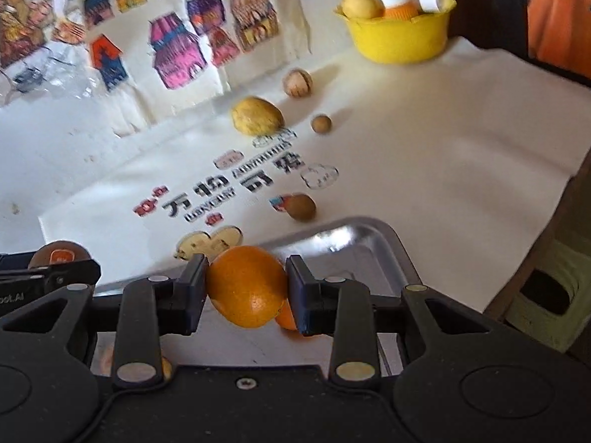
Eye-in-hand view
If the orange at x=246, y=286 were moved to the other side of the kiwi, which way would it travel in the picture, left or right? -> left
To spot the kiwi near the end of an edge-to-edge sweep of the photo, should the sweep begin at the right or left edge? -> right
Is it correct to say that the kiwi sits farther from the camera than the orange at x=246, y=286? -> yes
